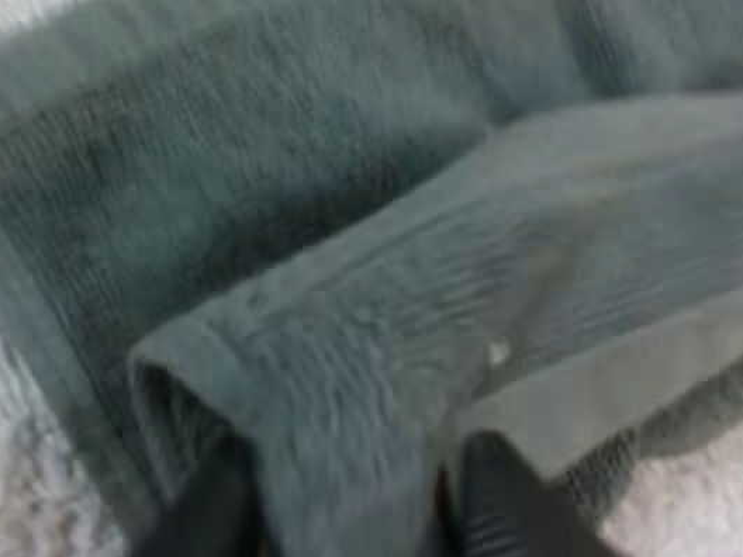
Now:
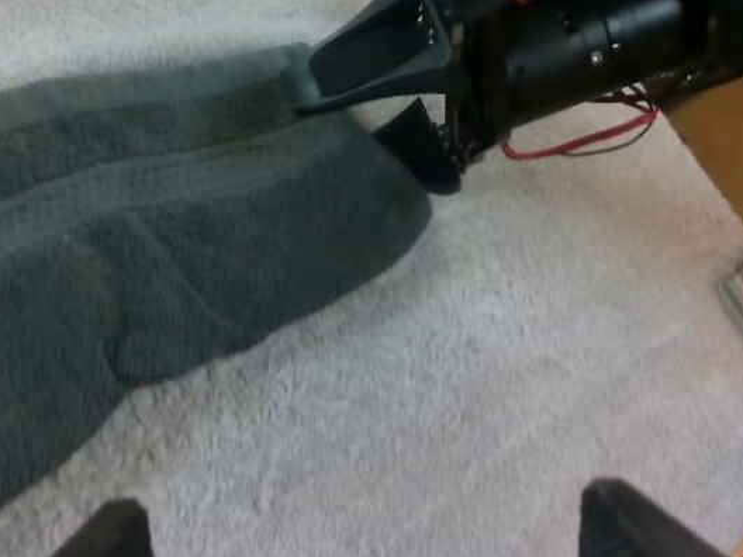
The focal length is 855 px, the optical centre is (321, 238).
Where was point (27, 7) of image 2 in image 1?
out of view
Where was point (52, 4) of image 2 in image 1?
out of view
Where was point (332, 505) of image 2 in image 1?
out of view
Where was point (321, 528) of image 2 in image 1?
out of view
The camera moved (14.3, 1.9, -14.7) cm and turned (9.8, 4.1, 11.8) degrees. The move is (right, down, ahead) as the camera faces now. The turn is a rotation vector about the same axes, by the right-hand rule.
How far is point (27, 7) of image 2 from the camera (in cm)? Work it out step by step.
In image 1: out of view, so can't triangulate
Estimated depth ≈ 34.8 cm
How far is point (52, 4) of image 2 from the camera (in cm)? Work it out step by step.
In image 1: out of view, so can't triangulate
Estimated depth ≈ 35.5 cm
